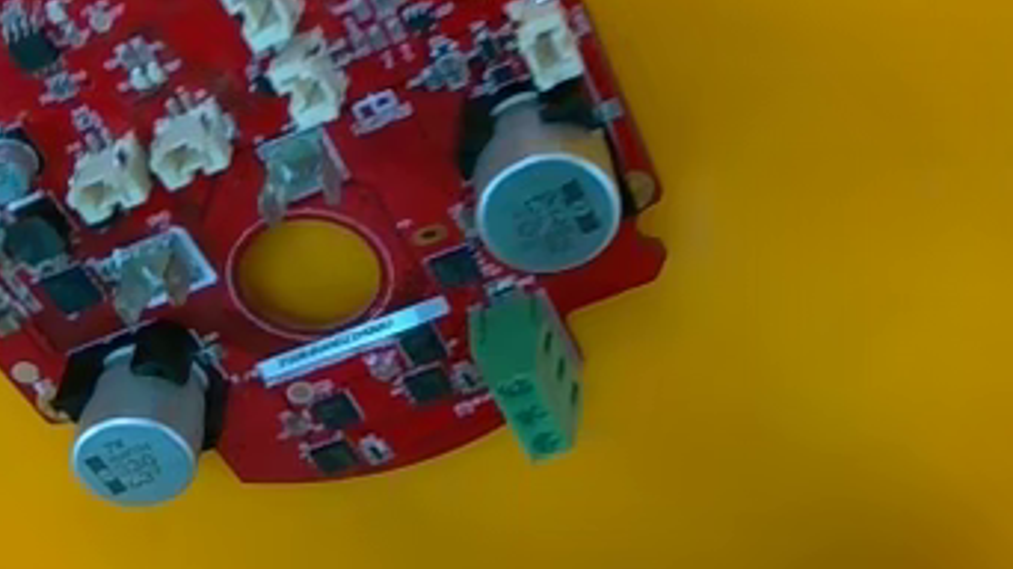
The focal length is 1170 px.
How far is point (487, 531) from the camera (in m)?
0.177
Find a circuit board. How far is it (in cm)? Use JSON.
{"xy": [119, 117], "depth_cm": 13.7}
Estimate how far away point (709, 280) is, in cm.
15.7
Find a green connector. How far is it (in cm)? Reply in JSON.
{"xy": [522, 354], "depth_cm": 14.6}
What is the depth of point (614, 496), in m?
0.173
